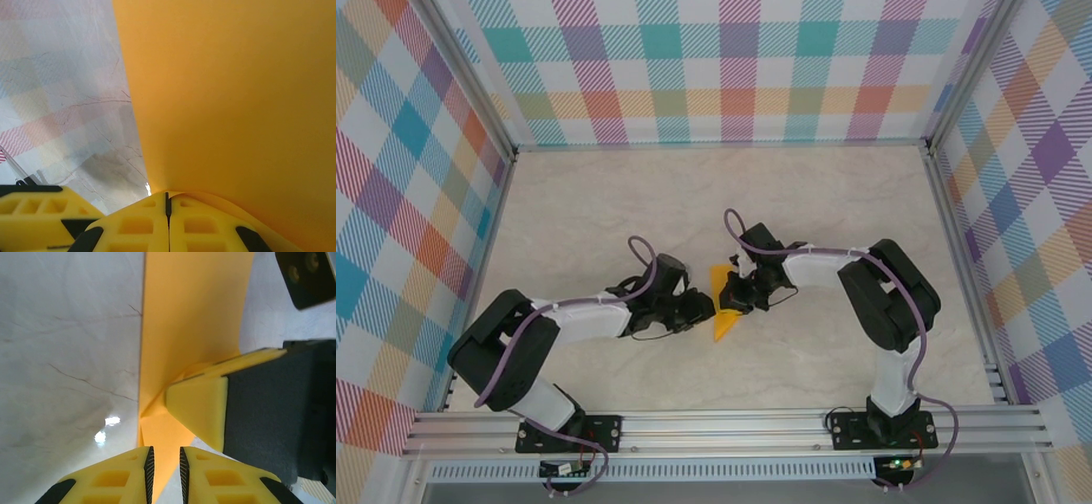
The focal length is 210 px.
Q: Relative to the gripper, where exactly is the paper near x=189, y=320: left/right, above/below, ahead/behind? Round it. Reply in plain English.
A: Using the gripper's own axes, the move from the fingertips to the paper near x=189, y=320 is 1 centimetre to the right, 5 centimetres up and 6 centimetres forward.
